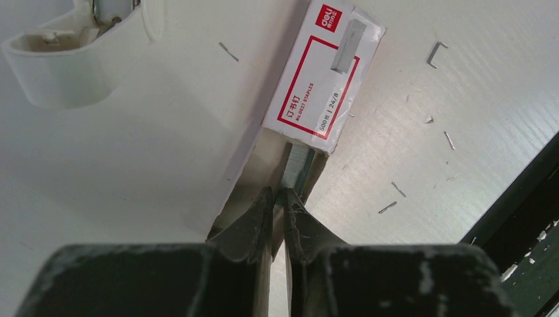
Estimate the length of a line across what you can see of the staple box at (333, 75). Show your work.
Actual size ≈ 3.7 cm
Edge pixels: (289, 57), (359, 87)
Size in the image = √((359 − 289)² + (87 − 57)²) = 76 px
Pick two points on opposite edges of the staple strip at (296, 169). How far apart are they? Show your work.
Actual size ≈ 1.2 cm
Edge pixels: (286, 166), (308, 173)
Size in the image = √((308 − 286)² + (173 − 166)²) = 23 px
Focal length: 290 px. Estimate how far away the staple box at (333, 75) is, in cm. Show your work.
Distance = focal length × actual size / size in the image = 290 × 3.7 / 76 = 14.1 cm
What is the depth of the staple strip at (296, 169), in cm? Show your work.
Distance = focal length × actual size / size in the image = 290 × 1.2 / 23 = 15.1 cm
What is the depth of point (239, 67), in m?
0.143
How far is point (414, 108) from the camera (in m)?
0.159
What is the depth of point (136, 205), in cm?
14.7
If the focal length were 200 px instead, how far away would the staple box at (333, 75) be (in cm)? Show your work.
Distance = focal length × actual size / size in the image = 200 × 3.7 / 76 = 9.7 cm
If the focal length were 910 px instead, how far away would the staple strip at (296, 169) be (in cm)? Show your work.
Distance = focal length × actual size / size in the image = 910 × 1.2 / 23 = 47.5 cm
